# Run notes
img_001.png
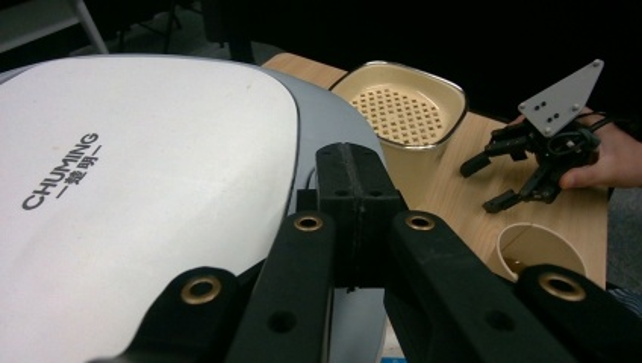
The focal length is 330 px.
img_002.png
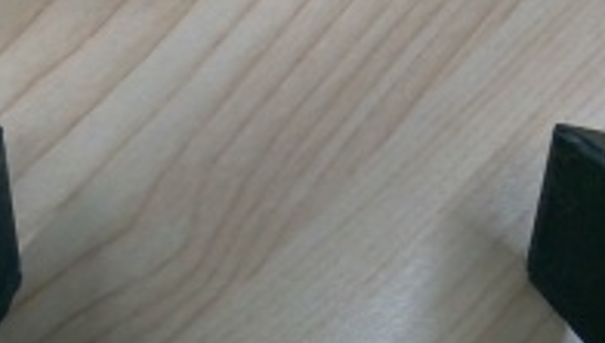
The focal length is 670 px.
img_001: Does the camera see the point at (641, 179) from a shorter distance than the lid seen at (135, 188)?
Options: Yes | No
No
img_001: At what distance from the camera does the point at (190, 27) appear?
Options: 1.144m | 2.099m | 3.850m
2.099m
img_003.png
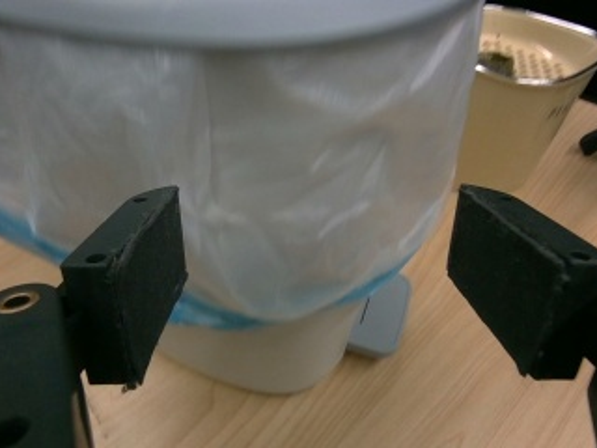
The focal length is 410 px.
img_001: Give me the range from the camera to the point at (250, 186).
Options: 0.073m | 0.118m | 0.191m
0.118m
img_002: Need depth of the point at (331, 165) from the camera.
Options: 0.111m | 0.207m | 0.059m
0.111m
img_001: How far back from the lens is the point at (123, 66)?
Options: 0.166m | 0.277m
0.166m
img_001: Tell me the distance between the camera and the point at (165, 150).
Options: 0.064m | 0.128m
0.128m
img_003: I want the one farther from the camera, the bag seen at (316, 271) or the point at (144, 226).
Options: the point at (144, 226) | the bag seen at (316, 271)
the bag seen at (316, 271)
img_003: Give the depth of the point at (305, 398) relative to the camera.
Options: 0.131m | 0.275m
0.275m
